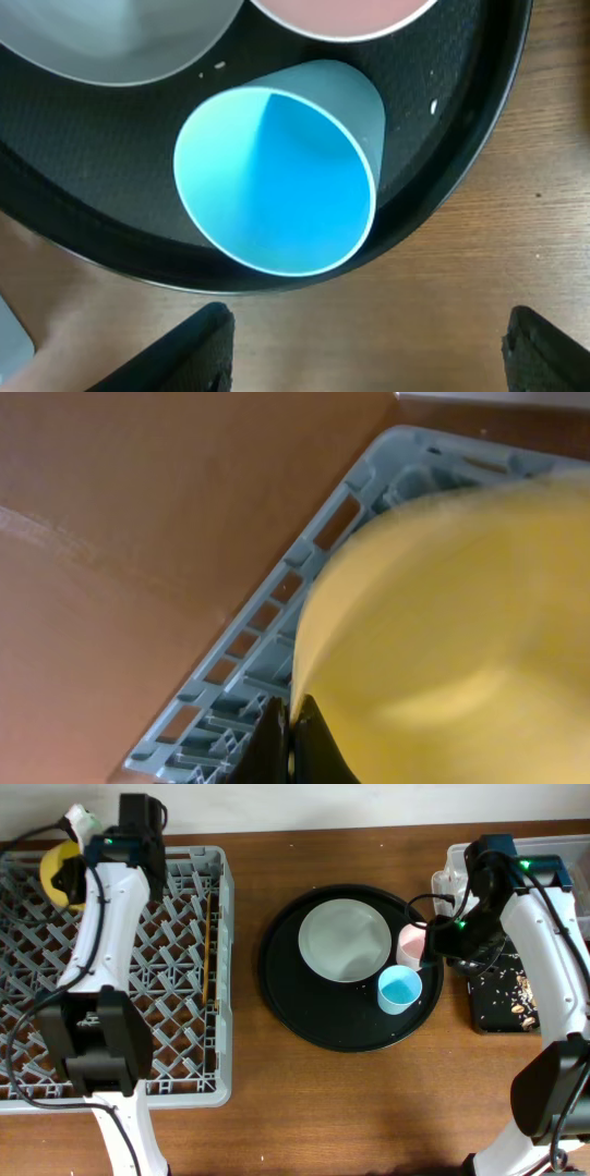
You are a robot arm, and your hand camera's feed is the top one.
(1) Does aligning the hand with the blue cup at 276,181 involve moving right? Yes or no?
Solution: no
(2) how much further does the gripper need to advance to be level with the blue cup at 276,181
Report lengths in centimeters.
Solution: Roughly 12.5 cm.
